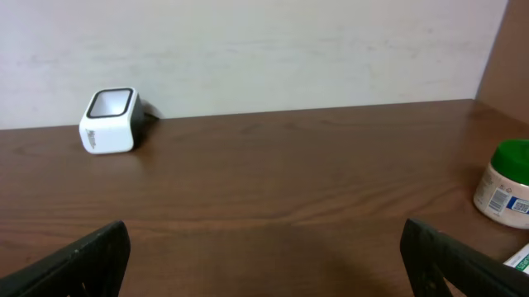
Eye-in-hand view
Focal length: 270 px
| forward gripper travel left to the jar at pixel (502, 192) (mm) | 175 |
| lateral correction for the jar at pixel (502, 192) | right |
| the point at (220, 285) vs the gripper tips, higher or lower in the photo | lower |
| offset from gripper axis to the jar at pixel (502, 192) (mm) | right 262; down 95 |
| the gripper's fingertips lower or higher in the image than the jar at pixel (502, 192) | lower |
